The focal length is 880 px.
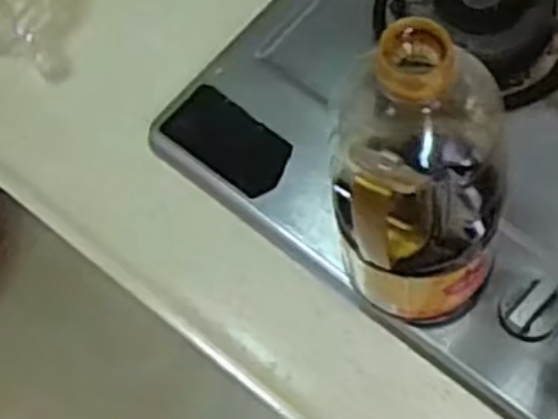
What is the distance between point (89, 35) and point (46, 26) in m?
0.04

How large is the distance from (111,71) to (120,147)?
69 mm

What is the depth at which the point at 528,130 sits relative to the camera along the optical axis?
70.9 centimetres

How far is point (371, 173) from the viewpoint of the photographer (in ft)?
1.42

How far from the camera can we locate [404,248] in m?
0.51

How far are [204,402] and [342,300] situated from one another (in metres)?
0.93

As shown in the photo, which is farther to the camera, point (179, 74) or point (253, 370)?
point (179, 74)

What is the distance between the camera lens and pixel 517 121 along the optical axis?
705 mm

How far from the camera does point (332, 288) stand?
2.108ft

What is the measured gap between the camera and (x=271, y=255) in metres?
0.66

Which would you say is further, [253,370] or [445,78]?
[253,370]

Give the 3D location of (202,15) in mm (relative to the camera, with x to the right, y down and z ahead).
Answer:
(-66, -170, 781)

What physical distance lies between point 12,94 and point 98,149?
9.7 centimetres

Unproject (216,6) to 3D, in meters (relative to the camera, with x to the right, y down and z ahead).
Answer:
(-0.054, -0.179, 0.786)

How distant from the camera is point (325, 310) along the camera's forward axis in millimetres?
636

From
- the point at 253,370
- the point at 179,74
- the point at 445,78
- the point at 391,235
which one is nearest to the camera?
the point at 445,78

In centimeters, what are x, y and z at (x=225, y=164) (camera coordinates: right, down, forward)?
(-4.0, -3.4, 67.4)

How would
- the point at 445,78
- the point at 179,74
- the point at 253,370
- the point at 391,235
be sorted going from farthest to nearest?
1. the point at 179,74
2. the point at 253,370
3. the point at 391,235
4. the point at 445,78

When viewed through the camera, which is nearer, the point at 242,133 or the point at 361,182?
the point at 361,182

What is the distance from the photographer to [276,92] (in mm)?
690

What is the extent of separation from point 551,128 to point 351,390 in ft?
0.93

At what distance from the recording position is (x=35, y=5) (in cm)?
77.1

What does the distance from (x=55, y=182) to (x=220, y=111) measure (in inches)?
6.27
